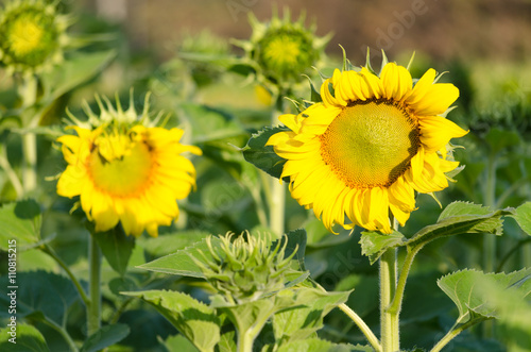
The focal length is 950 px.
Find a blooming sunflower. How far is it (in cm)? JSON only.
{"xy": [370, 146], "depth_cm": 90.6}
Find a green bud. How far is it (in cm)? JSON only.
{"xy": [244, 267], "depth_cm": 81.6}
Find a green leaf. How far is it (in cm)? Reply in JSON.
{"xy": [461, 222], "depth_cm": 87.5}
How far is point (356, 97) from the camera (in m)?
0.903
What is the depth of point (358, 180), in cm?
91.9
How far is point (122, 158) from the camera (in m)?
1.083
